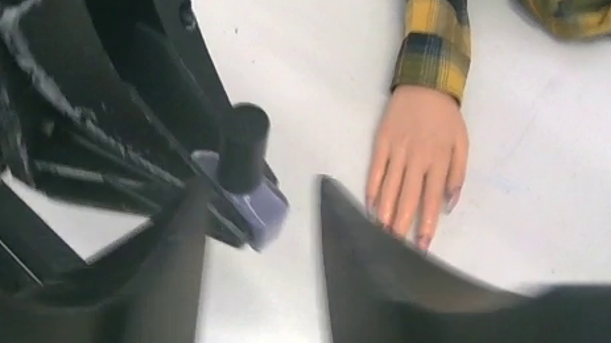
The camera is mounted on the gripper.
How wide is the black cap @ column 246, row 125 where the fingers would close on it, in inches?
0.5 inches.
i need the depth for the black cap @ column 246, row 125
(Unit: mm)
154 millimetres.
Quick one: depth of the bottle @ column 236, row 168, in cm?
16.3 centimetres.
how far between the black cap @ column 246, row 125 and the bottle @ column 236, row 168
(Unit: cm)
1.6 centimetres.
